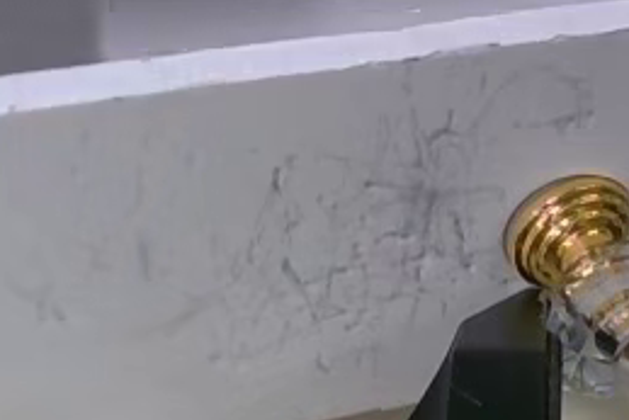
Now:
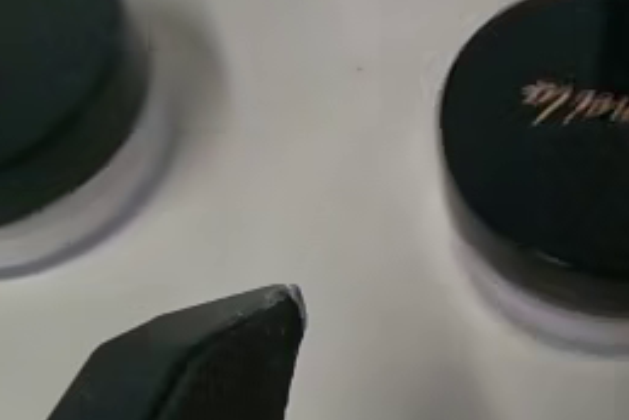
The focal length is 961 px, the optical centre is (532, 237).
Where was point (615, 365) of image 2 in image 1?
out of view
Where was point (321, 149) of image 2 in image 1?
out of view
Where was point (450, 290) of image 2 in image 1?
out of view
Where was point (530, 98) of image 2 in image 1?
out of view
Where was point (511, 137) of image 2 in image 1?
out of view
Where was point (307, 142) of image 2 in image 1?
out of view
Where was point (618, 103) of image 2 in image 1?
out of view
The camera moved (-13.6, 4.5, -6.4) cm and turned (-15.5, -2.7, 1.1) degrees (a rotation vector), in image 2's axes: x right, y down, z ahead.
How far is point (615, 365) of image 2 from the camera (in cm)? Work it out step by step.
In image 1: out of view, so can't triangulate
Estimated depth ≈ 14.0 cm
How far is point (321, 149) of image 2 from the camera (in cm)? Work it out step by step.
In image 1: out of view, so can't triangulate
Estimated depth ≈ 15.8 cm
